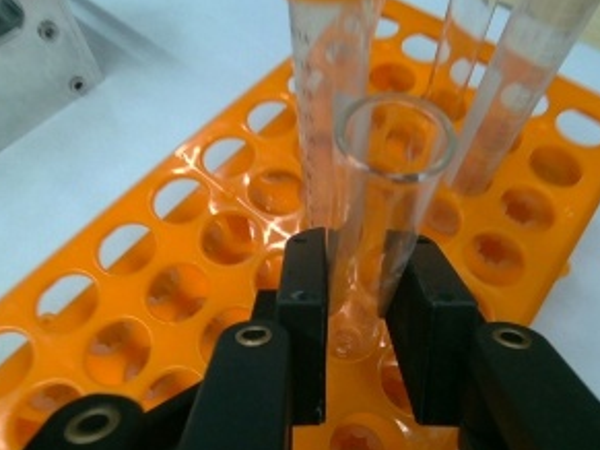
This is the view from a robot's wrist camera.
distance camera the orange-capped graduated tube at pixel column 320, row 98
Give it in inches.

about 3.1 in

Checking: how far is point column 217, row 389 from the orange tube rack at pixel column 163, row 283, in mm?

about 83 mm

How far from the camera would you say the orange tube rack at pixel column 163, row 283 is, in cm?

about 13.5 cm

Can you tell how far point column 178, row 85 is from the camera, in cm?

about 23.9 cm

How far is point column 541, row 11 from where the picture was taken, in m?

about 0.099 m

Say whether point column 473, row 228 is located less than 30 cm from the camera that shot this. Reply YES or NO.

YES

